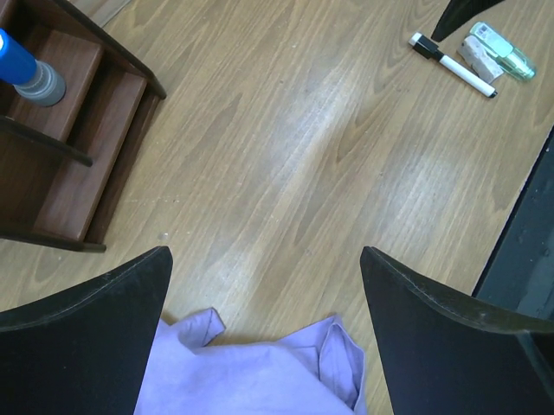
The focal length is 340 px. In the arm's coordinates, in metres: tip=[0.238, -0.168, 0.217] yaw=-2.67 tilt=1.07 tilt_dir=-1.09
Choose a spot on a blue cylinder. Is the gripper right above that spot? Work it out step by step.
Blue cylinder: at (18, 64)
Spot straight below the gripper: (277, 269)
Offset right in the picture: about -0.180 m
Offset up in the picture: about 0.138 m
Picture right, in the arm's axes = (cos(yaw), sin(yaw)) = (cos(-2.67), sin(-2.67)) = (-0.891, -0.454)
Picture up, in the arm's axes = (-sin(yaw), cos(yaw)) = (0.454, -0.891)
Move = offset right * picture right + offset up * picture up = -0.180 * (-0.891, -0.454) + 0.138 * (0.454, -0.891) = (0.223, -0.041) m
Goal = tip + move = (0.238, -0.168) + (0.223, -0.041) = (0.461, -0.209) m
Length of the move = sqrt(0.223^2 + (-0.041)^2) = 0.227 m
Lined up (within 0.02 m)? 0.227 >= 0.02, so no
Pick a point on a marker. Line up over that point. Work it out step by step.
Marker: at (424, 45)
Spot straight below the gripper: (277, 269)
Offset right in the picture: about 0.162 m
Offset up in the picture: about 0.242 m
Picture right, in the arm's axes = (cos(yaw), sin(yaw)) = (cos(-2.67), sin(-2.67)) = (-0.891, -0.454)
Picture up, in the arm's axes = (-sin(yaw), cos(yaw)) = (0.454, -0.891)
Move = offset right * picture right + offset up * picture up = 0.162 * (-0.891, -0.454) + 0.242 * (0.454, -0.891) = (-0.034, -0.289) m
Goal = tip + move = (0.238, -0.168) + (-0.034, -0.289) = (0.204, -0.457) m
Length of the move = sqrt((-0.034)^2 + (-0.289)^2) = 0.291 m
Lined up before moving (within 0.02 m)? 0.291 >= 0.02, so no
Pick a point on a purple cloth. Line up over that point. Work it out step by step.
Purple cloth: at (308, 372)
Spot straight below the gripper: (277, 269)
Offset right in the picture: about 0.028 m
Offset up in the picture: about -0.092 m
Picture right, in the arm's axes = (cos(yaw), sin(yaw)) = (cos(-2.67), sin(-2.67)) = (-0.891, -0.454)
Picture up, in the arm's axes = (-sin(yaw), cos(yaw)) = (0.454, -0.891)
Move = offset right * picture right + offset up * picture up = 0.028 * (-0.891, -0.454) + (-0.092) * (0.454, -0.891) = (-0.067, 0.069) m
Goal = tip + move = (0.238, -0.168) + (-0.067, 0.069) = (0.171, -0.099) m
Length of the move = sqrt((-0.067)^2 + 0.069^2) = 0.096 m
Lined up before moving (within 0.02 m)? 0.096 >= 0.02, so no
